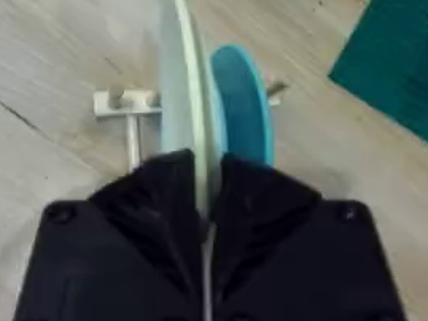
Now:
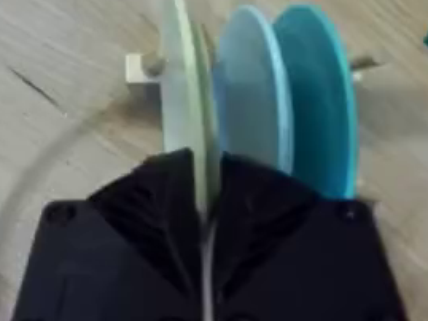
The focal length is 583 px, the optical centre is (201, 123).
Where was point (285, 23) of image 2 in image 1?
[217, 58]
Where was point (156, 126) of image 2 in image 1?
[122, 146]
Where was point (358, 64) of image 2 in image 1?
[272, 90]
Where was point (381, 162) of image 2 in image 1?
[298, 172]
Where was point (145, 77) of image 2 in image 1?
[109, 108]
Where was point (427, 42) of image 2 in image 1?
[330, 76]
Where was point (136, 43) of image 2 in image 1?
[101, 80]
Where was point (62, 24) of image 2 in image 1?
[42, 65]
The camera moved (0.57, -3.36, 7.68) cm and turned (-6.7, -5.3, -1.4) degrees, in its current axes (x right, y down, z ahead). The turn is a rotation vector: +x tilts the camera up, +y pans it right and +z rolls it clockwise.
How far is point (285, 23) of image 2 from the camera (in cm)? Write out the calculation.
Same point in image 1: (217, 58)
Lens distortion: small
Without the rotation = (217, 58) rotated by (6.7, 5.3, 1.4) degrees = (275, -12)
Parallax in y = -12 − 23 = -35 px
Pixels from centre = -12 − 123 = -135 px
Depth = (focal length × move down − pixels from centre × move ahead) ÷ parallax = (583 × (-3.36) − (-135) × 7.68) ÷ (-35) = (-1958.88 − (-1036.8)) ÷ (-35) = -922.08 ÷ (-35) = 26.3 cm
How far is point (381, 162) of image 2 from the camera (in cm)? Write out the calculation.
Same point in image 1: (298, 172)
Lens distortion: small
Without the rotation = (298, 172) rotated by (6.7, 5.3, 1.4) degrees = (354, 107)
Parallax in y = 107 − 162 = -55 px
Pixels from centre = 107 − 123 = -16 px
Depth = (focal length × move down − pixels from centre × move ahead) ÷ parallax = (583 × (-3.36) − (-16) × 7.68) ÷ (-55) = (-1958.88 − (-122.88)) ÷ (-55) = -1836 ÷ (-55) = 33.4 cm
